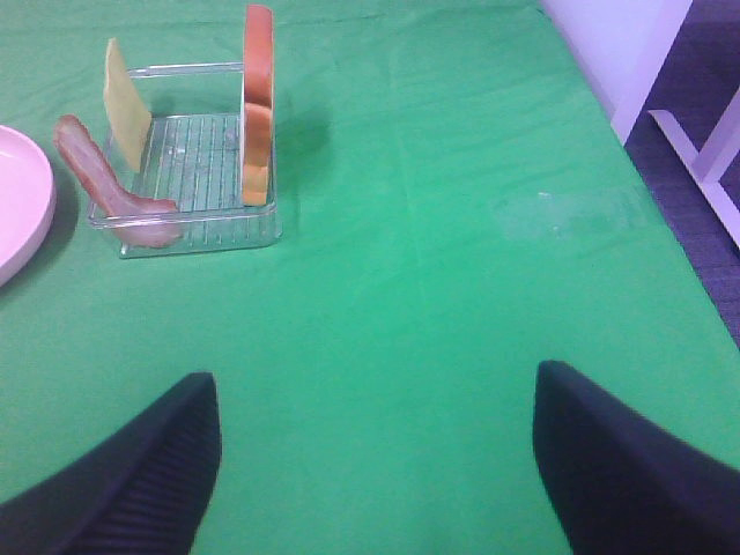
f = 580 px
TCP lateral offset to the bread slice at <257, 104> - 2.8 in left
jaw tips to the bacon strip at <98, 178> forward along the gripper's axis - 12.3 in
the bread slice at <257, 104> camera range - 15.9 in
hand lateral shift for the bacon strip at <98, 178> - 7.4 in left
Wrist image vertical direction from the gripper's centerline for the bread slice at <257, 104> - up
